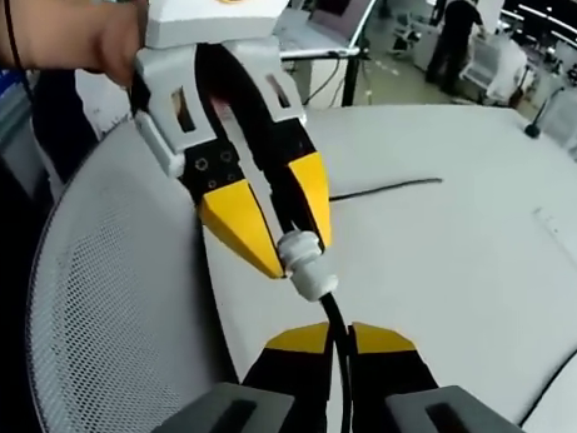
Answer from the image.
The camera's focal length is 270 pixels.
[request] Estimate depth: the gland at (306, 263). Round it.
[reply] approx. 0.12 meters
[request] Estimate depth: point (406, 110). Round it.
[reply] approx. 0.61 meters
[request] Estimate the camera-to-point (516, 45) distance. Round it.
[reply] approx. 1.49 meters
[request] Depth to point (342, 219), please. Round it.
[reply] approx. 0.36 meters
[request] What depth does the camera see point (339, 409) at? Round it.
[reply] approx. 0.20 meters
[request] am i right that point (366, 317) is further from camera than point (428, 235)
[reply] no
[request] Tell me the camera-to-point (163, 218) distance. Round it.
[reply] approx. 0.31 meters
